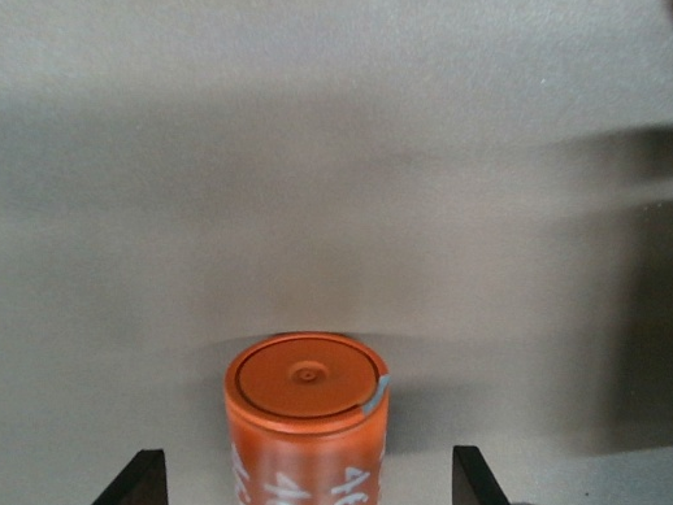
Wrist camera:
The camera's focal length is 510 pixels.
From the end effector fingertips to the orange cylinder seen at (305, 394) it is 4.4 centimetres.
